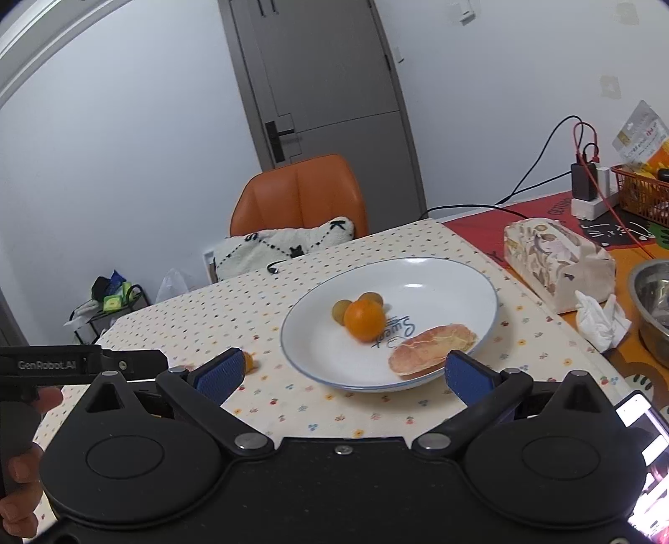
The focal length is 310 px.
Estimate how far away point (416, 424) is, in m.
0.209
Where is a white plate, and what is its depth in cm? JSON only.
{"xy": [426, 293], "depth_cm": 34.3}
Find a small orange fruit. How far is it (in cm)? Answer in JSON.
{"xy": [363, 316], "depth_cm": 29.6}
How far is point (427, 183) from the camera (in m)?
1.740
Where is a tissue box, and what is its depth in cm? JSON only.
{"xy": [556, 261], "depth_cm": 25.1}
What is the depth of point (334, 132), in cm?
164.1
